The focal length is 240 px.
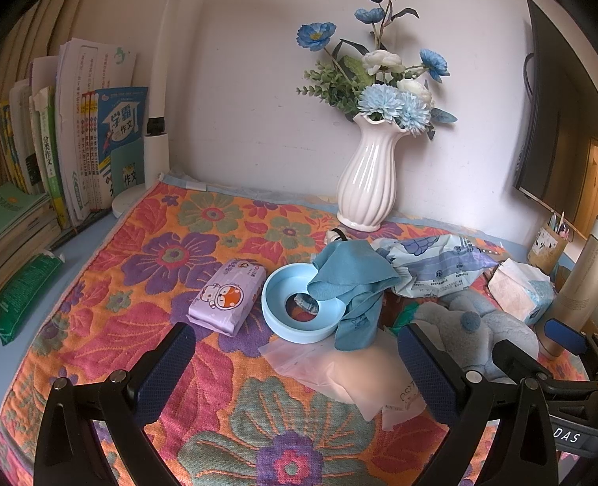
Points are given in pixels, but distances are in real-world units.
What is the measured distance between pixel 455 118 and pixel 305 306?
17.38 inches

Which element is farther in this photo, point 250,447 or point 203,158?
point 203,158

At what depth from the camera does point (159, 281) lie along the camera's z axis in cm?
20.4

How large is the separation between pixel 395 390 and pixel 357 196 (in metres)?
0.27

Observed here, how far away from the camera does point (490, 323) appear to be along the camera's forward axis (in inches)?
5.39

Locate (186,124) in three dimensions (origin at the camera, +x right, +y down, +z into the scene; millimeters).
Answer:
(-213, -228, 386)

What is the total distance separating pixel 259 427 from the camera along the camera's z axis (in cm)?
11.5

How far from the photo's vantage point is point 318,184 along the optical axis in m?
0.46

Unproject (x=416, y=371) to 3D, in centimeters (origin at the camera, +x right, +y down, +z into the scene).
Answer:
(4.8, 5.1, 7.9)

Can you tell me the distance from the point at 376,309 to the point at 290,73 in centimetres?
40.0

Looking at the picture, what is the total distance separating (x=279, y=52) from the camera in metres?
0.33

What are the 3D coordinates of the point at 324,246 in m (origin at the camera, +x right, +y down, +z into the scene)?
(0.032, 0.004, 0.311)

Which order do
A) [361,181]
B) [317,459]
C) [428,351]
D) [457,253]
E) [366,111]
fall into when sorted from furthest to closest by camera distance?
1. [361,181]
2. [366,111]
3. [457,253]
4. [317,459]
5. [428,351]

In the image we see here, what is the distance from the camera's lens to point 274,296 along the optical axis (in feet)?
0.64

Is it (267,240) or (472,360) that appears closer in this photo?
(472,360)

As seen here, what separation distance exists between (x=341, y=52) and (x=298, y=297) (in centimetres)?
40.1

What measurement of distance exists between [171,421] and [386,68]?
0.45 m

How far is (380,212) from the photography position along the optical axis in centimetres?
34.3

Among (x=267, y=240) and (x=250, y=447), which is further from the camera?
(x=267, y=240)

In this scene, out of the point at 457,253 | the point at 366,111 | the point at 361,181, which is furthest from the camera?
the point at 361,181

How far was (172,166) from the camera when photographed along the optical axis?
0.42 m

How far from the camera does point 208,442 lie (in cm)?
9.8

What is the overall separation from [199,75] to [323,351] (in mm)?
470
